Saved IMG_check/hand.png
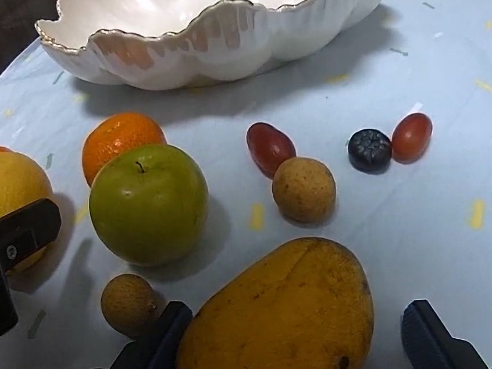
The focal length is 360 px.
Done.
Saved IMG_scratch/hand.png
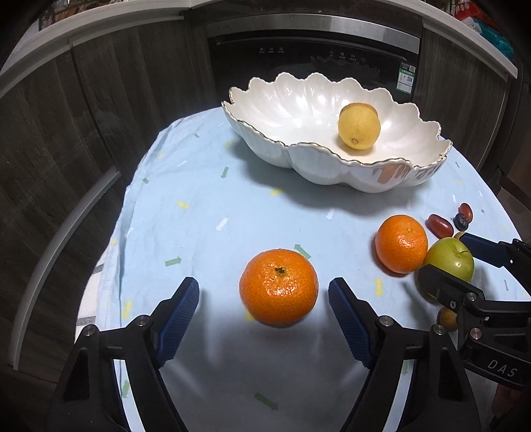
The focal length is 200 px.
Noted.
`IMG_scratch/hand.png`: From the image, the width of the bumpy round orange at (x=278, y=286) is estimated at 1.8 inches.
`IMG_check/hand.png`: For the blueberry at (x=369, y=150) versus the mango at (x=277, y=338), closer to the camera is the mango.
